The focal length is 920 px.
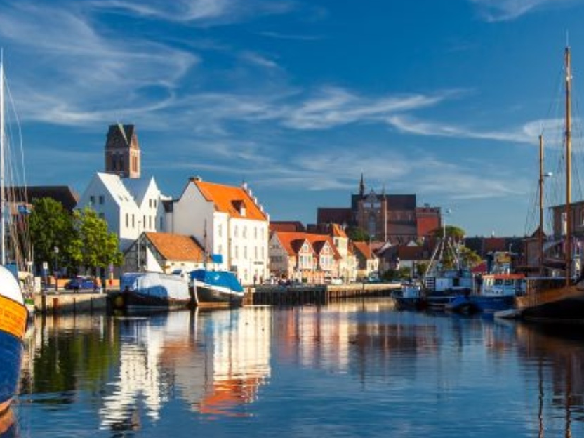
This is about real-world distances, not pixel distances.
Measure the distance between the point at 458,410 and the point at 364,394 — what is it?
13.6 feet

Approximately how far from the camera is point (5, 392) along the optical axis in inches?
915

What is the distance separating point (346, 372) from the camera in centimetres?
3429

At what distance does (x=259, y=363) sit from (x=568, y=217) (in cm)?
3251

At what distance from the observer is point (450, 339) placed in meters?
52.3

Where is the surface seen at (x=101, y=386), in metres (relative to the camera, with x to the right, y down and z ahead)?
(-6.13, 5.45, 30.70)

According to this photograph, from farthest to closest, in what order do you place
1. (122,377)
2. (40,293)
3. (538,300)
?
(40,293), (538,300), (122,377)

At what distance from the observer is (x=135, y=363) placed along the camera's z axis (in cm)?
3822

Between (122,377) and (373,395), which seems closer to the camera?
(373,395)

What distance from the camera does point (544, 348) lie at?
146 ft

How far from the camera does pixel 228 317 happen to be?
76824 mm

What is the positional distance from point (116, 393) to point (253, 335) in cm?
2647

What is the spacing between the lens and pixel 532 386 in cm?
2954

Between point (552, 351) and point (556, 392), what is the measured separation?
1547 cm

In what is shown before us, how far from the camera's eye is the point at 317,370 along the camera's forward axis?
35298mm

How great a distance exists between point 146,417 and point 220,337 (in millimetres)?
29764

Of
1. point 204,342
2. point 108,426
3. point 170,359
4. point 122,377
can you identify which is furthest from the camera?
point 204,342

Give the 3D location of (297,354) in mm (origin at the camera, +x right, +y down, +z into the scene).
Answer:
(267, 6241, 42502)

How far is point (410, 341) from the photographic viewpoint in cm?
5034

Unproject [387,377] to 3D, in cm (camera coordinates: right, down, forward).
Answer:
(345, 571, 3279)

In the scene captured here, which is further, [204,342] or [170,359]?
[204,342]

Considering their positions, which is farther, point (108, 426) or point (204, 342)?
point (204, 342)

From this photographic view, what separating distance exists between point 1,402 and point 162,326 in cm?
4055
